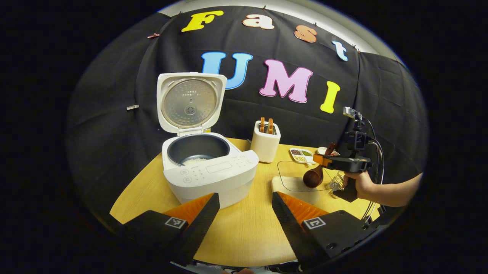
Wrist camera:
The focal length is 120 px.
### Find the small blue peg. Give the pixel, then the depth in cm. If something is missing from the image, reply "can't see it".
can't see it

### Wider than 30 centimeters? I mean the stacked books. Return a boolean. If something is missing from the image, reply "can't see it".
can't see it

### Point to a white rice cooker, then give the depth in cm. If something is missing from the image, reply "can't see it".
211,177, 21.0 centimeters

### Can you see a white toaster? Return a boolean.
true

